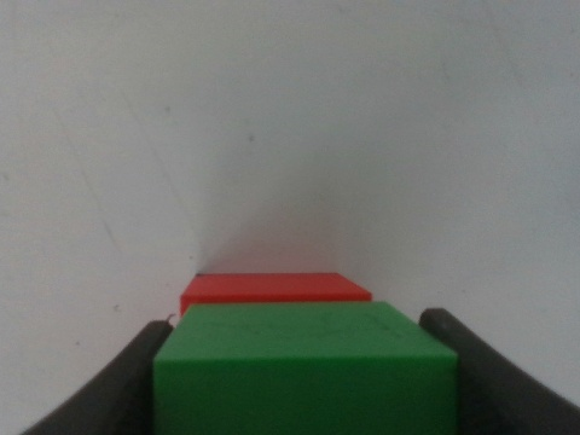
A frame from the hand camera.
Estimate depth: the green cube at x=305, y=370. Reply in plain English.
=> It's about 8.9 centimetres away.
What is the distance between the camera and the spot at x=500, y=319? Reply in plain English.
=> I'd say 19.3 centimetres.
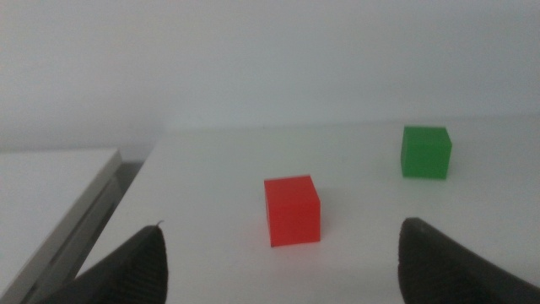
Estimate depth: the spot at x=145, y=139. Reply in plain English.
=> It's about 67.1 centimetres away.
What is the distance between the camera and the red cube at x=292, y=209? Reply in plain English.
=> I'd say 36.4 centimetres.
